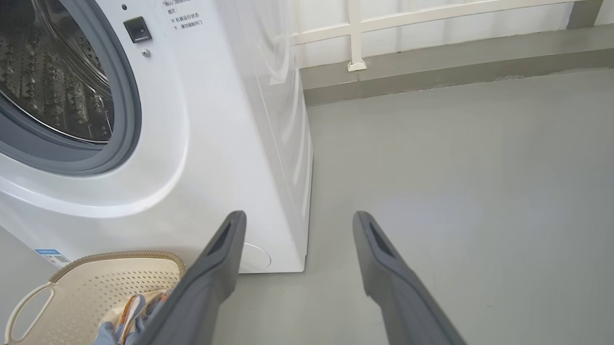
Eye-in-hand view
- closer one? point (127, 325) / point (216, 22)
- Point (216, 22).
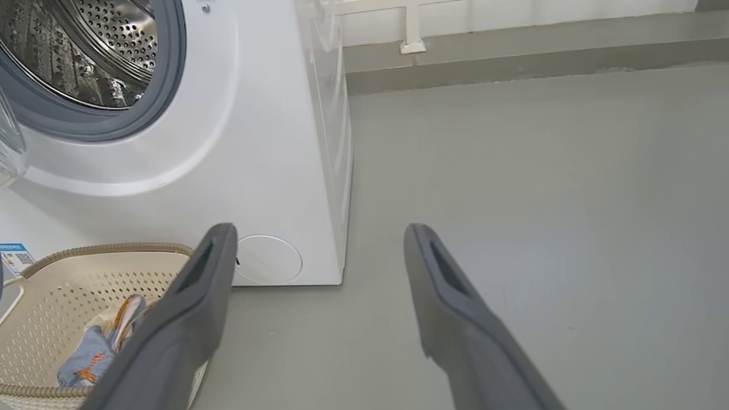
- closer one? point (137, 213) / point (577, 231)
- Point (137, 213).
